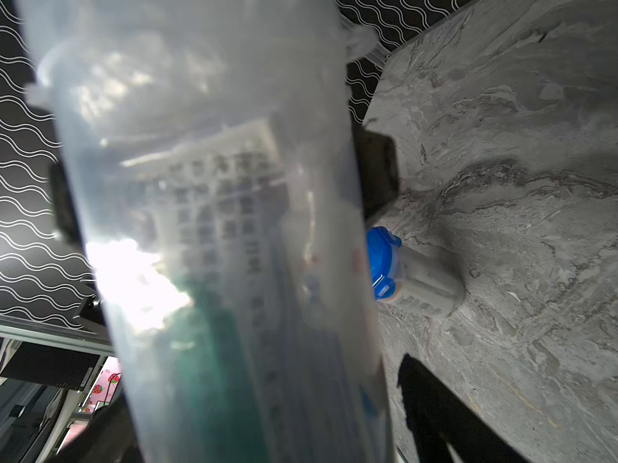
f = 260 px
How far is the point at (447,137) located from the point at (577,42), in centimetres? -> Approximately 17.1 cm.
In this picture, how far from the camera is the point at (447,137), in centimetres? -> About 47.6 cm.
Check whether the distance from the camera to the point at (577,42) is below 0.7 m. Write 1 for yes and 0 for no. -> 1
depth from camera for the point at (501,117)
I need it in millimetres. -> Looks like 399 mm.
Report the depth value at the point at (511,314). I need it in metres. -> Looks like 0.311 m.
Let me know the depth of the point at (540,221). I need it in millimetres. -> About 316 mm from the camera.
